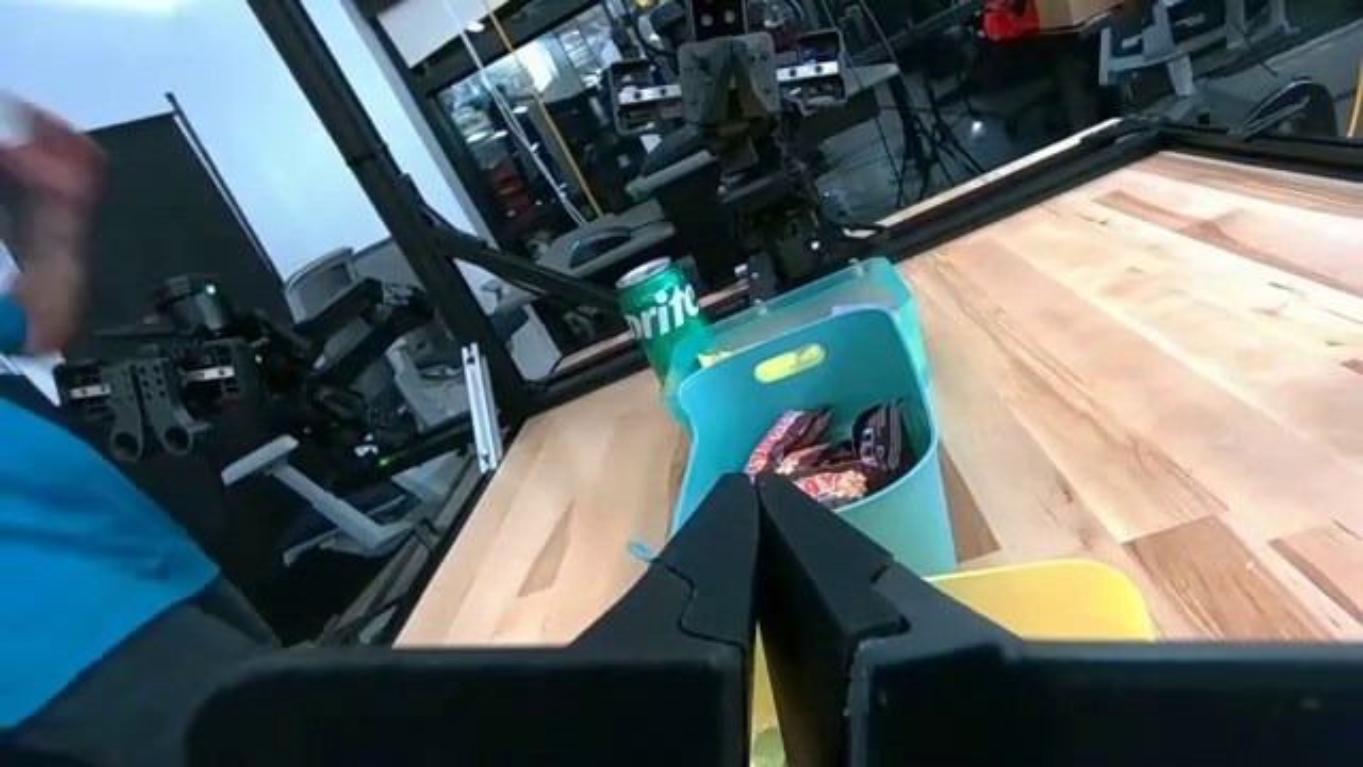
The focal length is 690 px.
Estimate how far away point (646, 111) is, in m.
0.542
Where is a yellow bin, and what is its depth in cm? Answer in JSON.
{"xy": [1072, 599], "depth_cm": 21.4}
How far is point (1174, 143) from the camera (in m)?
0.664
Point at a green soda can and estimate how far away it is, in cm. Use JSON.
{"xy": [661, 307], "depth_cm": 60.0}
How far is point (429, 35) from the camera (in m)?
3.514
